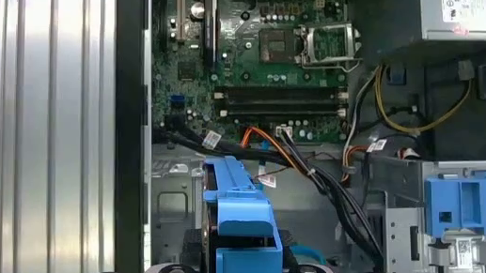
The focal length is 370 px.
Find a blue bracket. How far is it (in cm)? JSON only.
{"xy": [475, 203], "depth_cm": 30.3}
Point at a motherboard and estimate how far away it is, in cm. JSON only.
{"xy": [256, 43], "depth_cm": 45.6}
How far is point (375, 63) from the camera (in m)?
0.434
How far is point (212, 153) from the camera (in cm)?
38.3
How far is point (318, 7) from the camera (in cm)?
45.7
